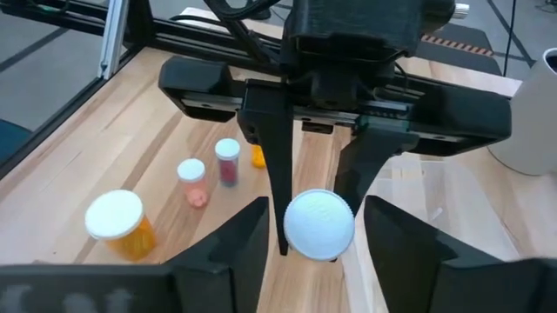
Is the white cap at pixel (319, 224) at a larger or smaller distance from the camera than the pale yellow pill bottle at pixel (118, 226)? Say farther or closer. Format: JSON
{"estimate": "closer"}

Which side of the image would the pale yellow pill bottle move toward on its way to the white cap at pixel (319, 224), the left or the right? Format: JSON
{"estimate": "right"}

